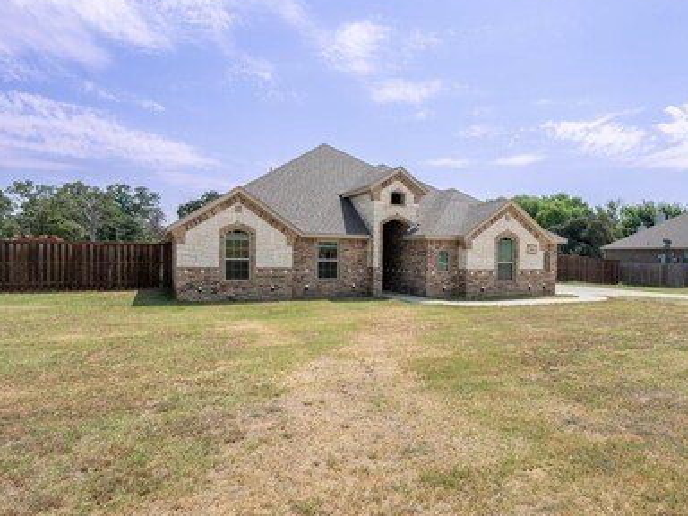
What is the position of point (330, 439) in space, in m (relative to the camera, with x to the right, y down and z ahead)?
(-0.13, 2.12, 5.76)

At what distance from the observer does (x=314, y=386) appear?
7.88 meters

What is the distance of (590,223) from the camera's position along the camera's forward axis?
190ft

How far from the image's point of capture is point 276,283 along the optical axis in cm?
2119

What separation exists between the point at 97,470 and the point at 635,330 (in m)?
12.6

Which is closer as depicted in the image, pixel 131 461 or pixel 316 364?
pixel 131 461

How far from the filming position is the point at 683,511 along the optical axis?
396cm

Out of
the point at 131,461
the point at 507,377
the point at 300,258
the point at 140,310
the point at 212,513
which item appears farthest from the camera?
the point at 300,258

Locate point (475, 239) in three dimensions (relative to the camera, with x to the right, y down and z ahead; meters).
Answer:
(5.93, -0.80, 21.67)

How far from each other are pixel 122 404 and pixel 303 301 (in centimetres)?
1324

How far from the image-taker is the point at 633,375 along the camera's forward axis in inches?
322

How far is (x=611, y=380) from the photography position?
7889 mm

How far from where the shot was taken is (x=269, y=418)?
21.3 feet

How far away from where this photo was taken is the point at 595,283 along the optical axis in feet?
109

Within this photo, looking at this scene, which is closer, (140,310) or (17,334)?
(17,334)

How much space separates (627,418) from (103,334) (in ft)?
37.2

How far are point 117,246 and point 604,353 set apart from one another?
20.3 m

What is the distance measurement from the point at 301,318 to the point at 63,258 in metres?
12.6

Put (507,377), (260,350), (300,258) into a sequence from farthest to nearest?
(300,258), (260,350), (507,377)

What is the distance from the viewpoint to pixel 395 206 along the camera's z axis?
22.9 meters

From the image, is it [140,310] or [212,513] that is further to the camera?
[140,310]

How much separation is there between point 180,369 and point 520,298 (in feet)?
56.0

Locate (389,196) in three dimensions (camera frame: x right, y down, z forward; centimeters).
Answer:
(218, -278, 2268)
